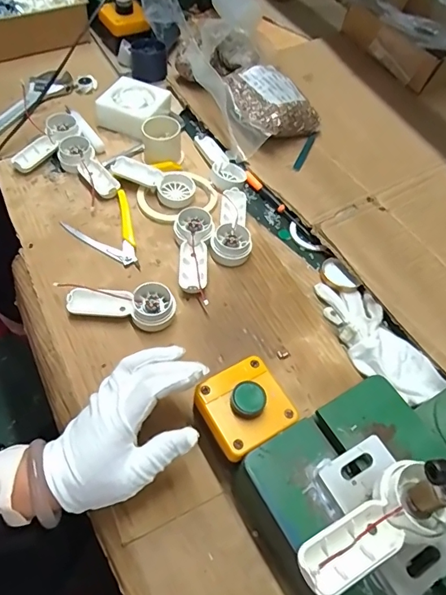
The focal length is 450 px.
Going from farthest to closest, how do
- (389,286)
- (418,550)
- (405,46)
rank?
1. (405,46)
2. (389,286)
3. (418,550)

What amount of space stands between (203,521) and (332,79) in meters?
0.705

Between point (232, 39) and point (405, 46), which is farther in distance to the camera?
point (405, 46)

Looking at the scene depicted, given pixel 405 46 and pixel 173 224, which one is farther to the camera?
pixel 405 46

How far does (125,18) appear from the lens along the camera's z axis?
0.696 m

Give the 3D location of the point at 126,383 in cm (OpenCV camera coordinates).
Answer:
(-8.0, 7.1, 37.0)

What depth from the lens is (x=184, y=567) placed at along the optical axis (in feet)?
1.191

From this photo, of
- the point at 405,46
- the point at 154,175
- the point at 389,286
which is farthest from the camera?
the point at 405,46

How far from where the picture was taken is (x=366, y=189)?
2.034 feet

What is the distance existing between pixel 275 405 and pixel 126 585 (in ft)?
0.599

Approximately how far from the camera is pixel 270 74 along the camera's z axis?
65.6 cm

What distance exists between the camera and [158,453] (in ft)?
1.147

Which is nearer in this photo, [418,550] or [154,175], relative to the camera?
[418,550]

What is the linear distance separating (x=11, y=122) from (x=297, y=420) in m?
0.559

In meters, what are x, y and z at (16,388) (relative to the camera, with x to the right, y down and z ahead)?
(-0.551, 0.243, 1.180)

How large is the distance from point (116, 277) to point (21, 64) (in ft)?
1.533

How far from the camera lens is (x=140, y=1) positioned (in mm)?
708

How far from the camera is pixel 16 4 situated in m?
0.702

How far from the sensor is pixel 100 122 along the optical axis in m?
0.633

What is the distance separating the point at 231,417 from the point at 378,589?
5.98 inches

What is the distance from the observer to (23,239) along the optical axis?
51.3cm

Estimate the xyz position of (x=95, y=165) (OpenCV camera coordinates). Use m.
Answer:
(-0.171, -0.176, 0.585)

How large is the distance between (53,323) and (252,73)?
459 mm
